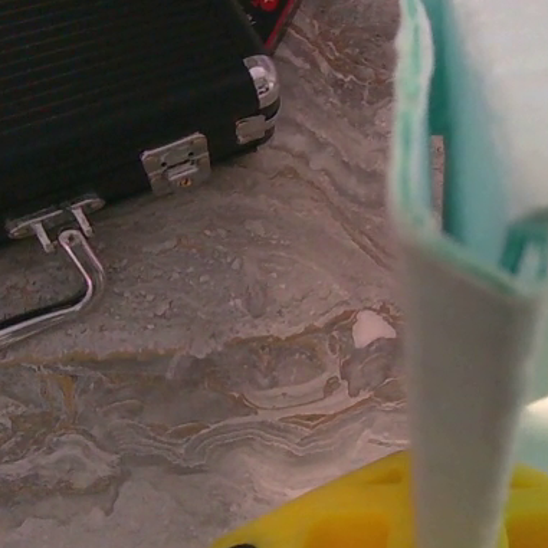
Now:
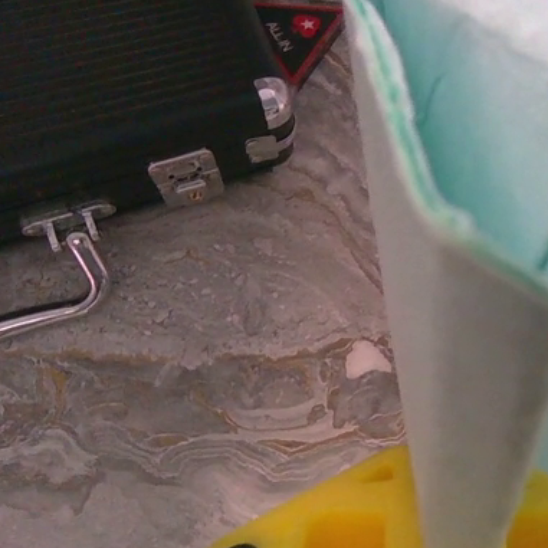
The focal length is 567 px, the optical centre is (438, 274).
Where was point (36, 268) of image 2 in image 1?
[19, 272]
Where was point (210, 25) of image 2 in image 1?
[188, 3]
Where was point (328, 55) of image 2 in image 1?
[291, 28]
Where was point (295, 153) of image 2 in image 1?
[275, 131]
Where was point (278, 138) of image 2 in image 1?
[267, 117]
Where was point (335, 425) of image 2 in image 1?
[351, 394]
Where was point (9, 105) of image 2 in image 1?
out of view
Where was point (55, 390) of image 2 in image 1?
[63, 395]
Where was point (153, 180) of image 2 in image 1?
[145, 169]
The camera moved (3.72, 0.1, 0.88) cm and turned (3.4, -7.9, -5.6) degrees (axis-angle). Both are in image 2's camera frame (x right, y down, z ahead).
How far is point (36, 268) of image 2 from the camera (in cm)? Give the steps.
Match in image 1: (19, 272)
Lens distortion: too large to triangulate
Depth by eye ≈ 25.5 cm
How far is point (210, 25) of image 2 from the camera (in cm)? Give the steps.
Match in image 1: (188, 3)
Lens distortion: small
Without the rotation = (188, 3) rotated by (-3.4, 7.9, 5.6) degrees = (305, 37)
Disparity in x = 305 - 210 = 95 px
Pixels from centre = 305 - 438 = -133 px
Depth = (focal length × move right - pixels from centre × move ahead) / disparity = (567 × 3.72 - (-133) × 0.88) / 95 = (2109.24 - (-117.04)) / 95 = 2226.28 / 95 = 23.4 cm
